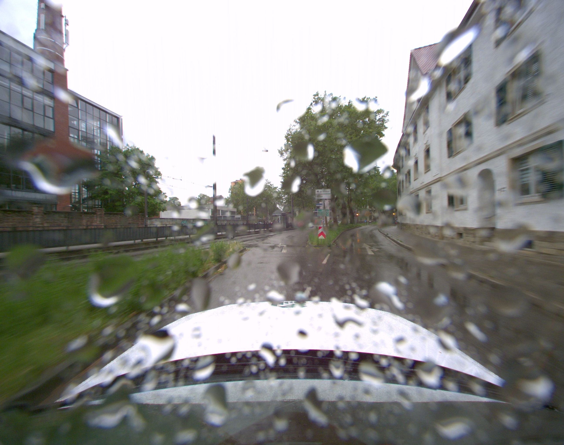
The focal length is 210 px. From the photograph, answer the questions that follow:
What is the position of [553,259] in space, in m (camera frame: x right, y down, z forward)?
(7.64, 1.09, 6.03)

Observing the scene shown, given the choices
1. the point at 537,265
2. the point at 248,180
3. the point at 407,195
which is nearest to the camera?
the point at 537,265

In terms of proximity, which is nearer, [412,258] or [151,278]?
[151,278]

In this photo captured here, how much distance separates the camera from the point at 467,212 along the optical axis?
1038 cm

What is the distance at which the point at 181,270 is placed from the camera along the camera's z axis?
5.04m

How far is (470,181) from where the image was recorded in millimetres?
10114

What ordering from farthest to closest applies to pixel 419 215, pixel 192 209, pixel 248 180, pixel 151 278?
pixel 248 180
pixel 192 209
pixel 419 215
pixel 151 278

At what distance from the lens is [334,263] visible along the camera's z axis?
43.4ft

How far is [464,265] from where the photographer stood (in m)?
6.20

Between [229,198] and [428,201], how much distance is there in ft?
220

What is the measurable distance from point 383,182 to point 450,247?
2742 inches

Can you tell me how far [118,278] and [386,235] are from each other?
19.9 metres

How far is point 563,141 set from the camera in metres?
5.69

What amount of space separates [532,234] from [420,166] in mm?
12203

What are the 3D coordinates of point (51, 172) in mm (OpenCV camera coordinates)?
(-23798, -4848, 21396)

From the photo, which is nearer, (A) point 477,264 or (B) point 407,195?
(A) point 477,264

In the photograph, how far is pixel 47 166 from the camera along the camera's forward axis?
20667mm

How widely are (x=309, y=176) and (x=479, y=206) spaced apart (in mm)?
14781

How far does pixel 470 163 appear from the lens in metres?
9.89

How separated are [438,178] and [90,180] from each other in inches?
1430

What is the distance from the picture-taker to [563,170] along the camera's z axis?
5.74 metres

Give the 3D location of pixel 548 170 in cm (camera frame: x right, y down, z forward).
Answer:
(740, -141, 594)

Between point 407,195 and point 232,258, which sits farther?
point 407,195
